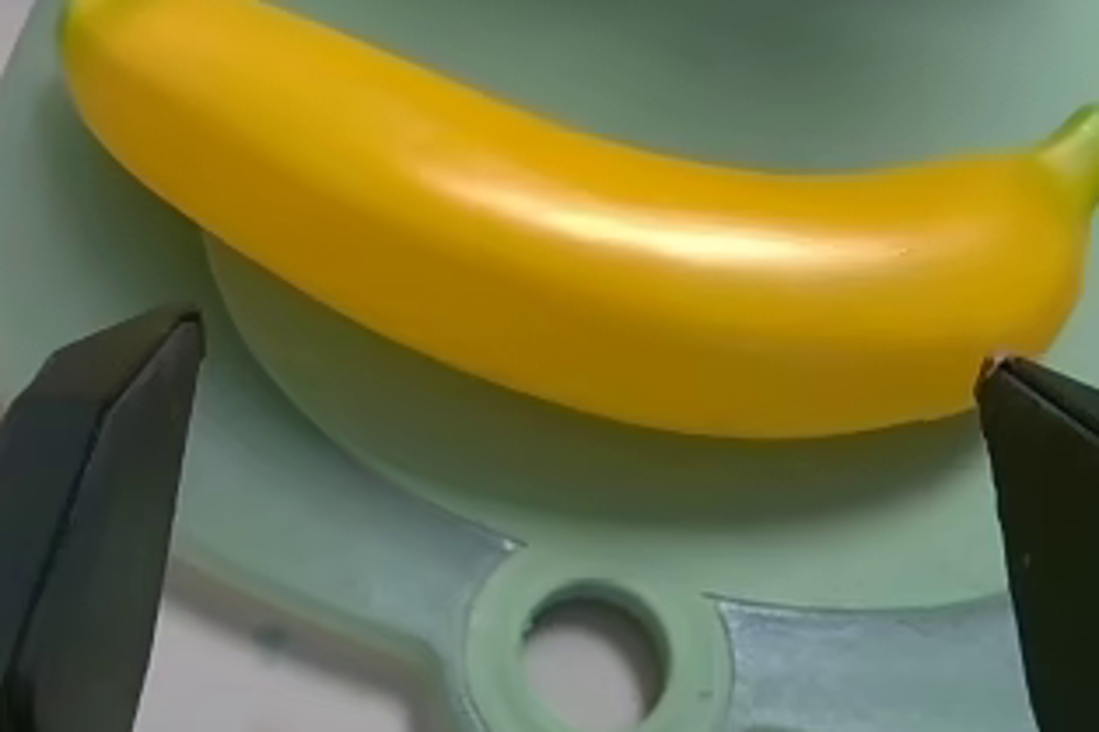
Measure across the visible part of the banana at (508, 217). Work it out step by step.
Real size ≈ 14.0 cm
Edge pixels: (120, 164), (1081, 297)
Apparent size = √((1081 - 120)² + (297 - 164)²) = 970 px
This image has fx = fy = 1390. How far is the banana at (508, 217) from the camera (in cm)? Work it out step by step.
Distance from the camera = focal length · real size / apparent size = 1390 · 14.0 / 970 = 20.1 cm
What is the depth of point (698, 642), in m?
0.18
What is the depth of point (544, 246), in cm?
18.3
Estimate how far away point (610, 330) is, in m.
0.18
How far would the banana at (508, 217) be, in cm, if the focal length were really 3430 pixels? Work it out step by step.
Distance from the camera = focal length · real size / apparent size = 3430 · 14.0 / 970 = 49.5 cm
